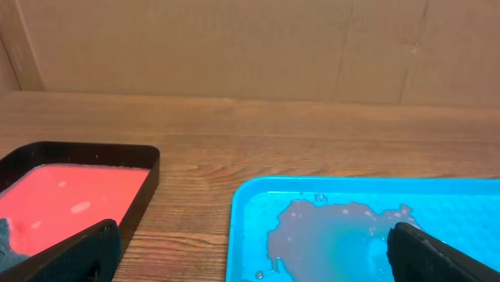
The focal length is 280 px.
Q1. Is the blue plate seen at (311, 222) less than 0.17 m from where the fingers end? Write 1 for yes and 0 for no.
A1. 0

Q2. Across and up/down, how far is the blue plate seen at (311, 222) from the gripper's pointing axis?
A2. right 0.064 m, down 0.152 m

